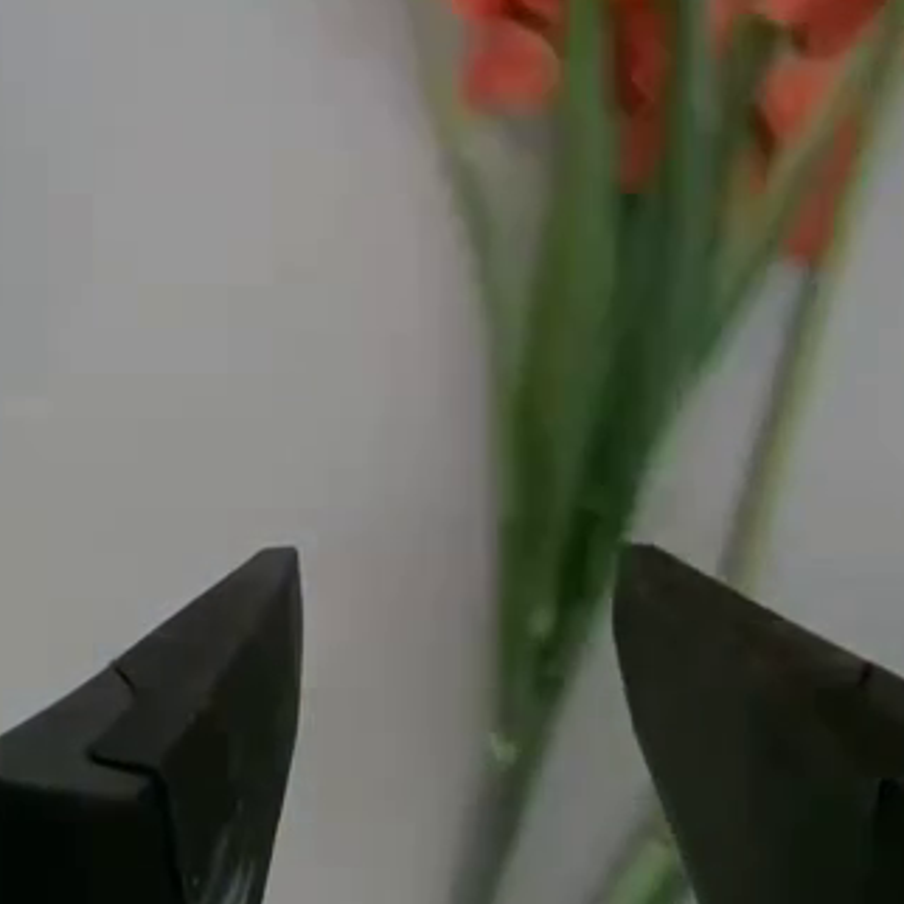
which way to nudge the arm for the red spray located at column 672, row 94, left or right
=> right
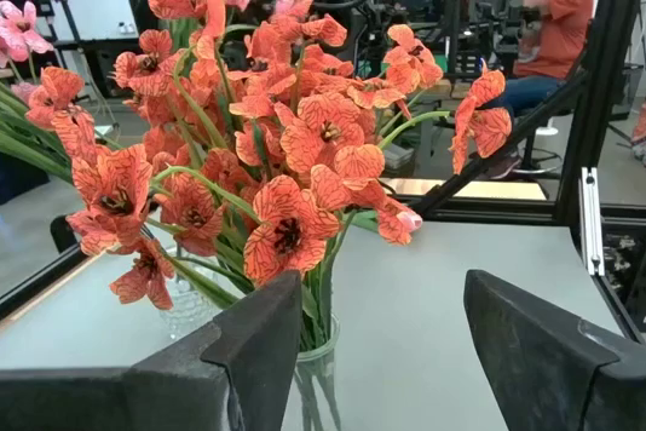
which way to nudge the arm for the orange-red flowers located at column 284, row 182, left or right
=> left
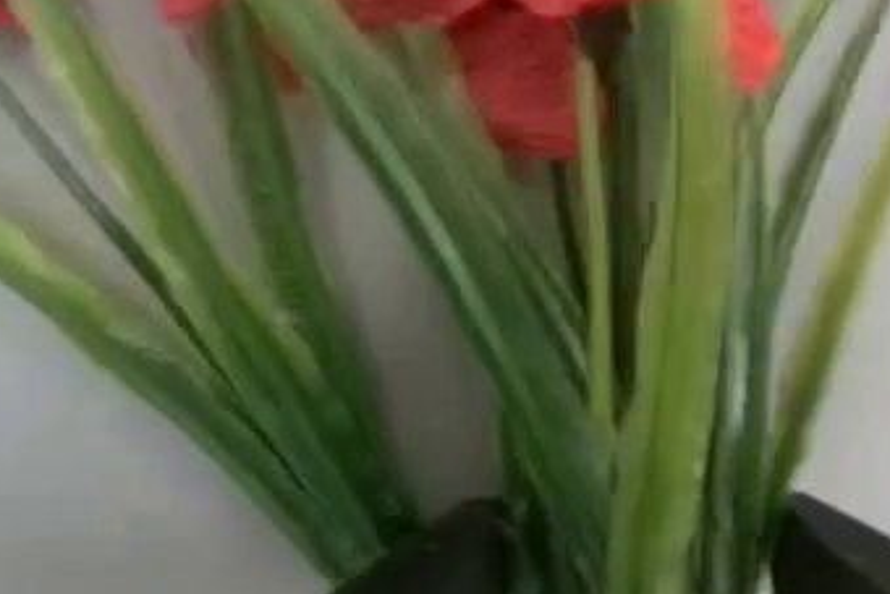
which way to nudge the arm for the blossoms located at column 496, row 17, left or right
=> left
